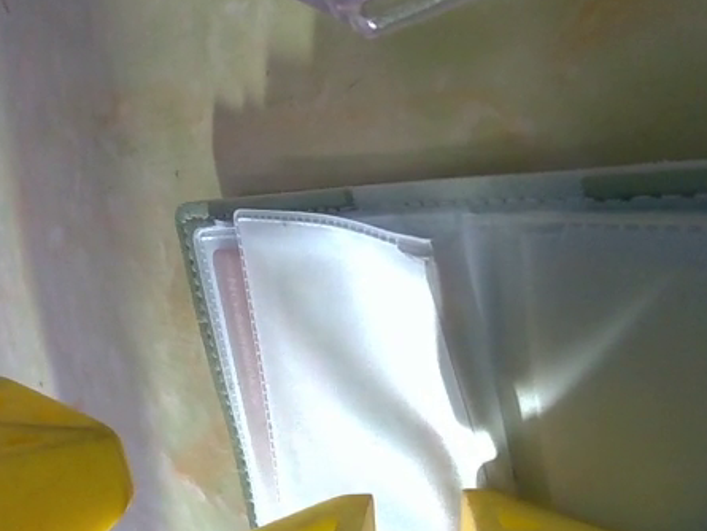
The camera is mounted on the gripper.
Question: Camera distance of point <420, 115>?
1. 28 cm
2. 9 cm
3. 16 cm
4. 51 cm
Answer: 2.

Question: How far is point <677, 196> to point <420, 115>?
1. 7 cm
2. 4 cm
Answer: 2.

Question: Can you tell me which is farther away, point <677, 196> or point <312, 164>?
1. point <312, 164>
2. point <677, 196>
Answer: 1.

